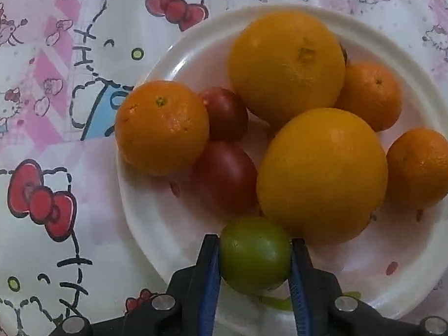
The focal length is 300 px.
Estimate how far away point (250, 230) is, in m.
0.114
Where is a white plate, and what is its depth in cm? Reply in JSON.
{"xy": [442, 248], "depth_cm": 13.8}
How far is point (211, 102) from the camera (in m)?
0.147
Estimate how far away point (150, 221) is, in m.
0.132
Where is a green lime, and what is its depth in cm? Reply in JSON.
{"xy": [255, 255], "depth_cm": 10.7}
